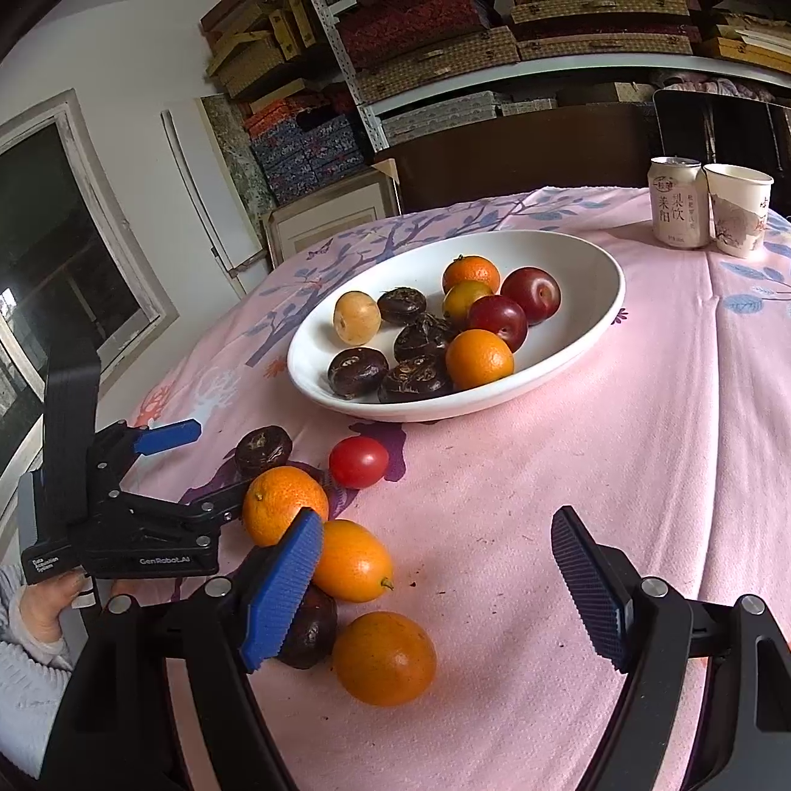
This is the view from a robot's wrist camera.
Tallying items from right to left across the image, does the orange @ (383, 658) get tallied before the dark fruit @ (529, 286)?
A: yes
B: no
B
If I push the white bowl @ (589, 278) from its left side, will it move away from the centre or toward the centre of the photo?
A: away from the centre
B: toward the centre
A
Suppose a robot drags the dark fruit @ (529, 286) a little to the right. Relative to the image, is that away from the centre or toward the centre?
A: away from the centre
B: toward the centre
A
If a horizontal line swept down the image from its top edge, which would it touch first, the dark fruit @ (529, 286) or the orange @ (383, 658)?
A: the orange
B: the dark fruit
B
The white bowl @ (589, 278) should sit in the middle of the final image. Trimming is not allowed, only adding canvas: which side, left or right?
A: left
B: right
B
